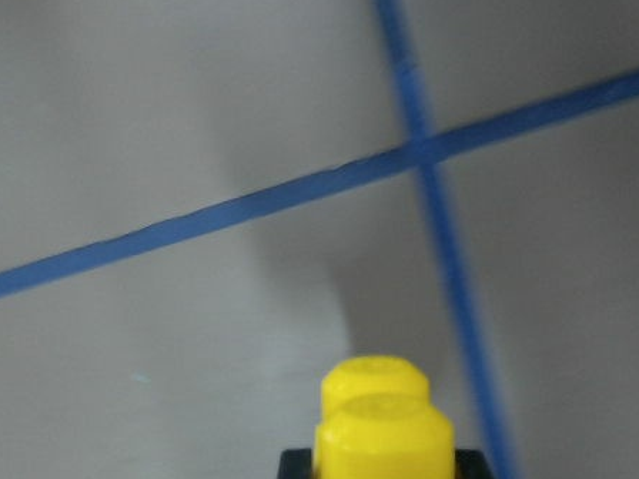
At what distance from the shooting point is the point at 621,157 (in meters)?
0.250

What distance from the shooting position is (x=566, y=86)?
9.90 inches

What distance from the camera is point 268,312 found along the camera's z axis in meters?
0.265

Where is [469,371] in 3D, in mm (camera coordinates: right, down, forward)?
(59, 52, 259)

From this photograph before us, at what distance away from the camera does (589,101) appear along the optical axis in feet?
0.823

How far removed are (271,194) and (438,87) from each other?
0.077m

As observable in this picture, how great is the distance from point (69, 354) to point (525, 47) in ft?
0.718

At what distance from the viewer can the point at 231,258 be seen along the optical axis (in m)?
0.266

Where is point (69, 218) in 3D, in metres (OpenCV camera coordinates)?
(-0.102, -0.008, 0.272)

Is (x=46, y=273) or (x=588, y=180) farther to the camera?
(x=46, y=273)

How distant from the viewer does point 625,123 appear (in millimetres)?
250

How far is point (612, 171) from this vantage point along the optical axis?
0.251 meters

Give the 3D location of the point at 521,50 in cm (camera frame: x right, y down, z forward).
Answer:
(7.7, -7.2, 25.2)

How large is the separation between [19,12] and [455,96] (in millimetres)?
178

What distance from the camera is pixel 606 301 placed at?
0.253m

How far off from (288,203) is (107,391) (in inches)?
4.21

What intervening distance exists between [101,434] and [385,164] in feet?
0.522

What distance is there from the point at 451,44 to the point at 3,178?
188 millimetres

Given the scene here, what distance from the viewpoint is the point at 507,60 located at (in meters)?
0.253
